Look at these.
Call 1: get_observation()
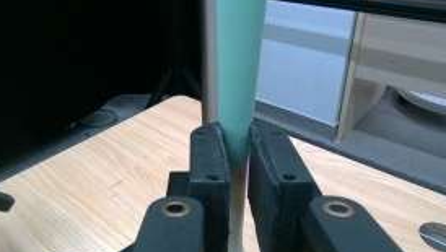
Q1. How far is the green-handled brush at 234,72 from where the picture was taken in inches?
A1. 3.6 in

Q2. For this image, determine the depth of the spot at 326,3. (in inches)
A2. 44.9 in

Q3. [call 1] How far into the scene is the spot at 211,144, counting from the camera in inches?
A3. 3.6 in

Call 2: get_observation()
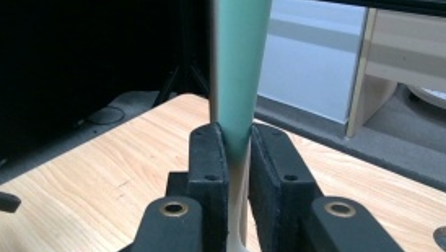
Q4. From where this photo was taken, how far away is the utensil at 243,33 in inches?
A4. 3.3 in

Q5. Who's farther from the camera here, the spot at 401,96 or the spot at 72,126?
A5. The spot at 401,96

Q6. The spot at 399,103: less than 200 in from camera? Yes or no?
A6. Yes

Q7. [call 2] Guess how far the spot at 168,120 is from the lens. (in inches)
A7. 26.9 in

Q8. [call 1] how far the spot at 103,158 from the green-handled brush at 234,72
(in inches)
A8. 21.4 in

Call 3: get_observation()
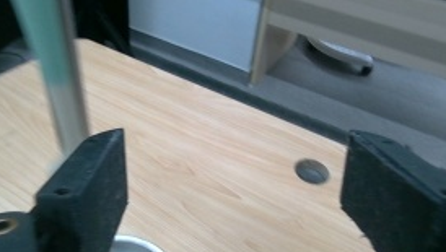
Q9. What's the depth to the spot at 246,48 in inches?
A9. 66.2 in

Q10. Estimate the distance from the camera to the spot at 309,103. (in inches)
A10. 67.0 in

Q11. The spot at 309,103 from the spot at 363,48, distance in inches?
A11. 14.1 in

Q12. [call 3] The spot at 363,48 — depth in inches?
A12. 57.0 in

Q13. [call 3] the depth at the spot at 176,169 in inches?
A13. 19.1 in

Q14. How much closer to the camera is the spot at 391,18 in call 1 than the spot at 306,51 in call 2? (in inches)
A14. 10.4 in

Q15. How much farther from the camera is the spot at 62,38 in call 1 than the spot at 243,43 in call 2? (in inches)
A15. 56.6 in

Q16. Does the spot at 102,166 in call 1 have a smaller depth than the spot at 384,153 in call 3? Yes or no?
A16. No

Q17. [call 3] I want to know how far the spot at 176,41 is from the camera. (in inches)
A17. 73.2 in

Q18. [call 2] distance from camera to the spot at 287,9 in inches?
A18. 62.8 in

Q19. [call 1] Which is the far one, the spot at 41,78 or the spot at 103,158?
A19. The spot at 41,78

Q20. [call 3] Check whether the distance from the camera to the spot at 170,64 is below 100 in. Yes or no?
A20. Yes

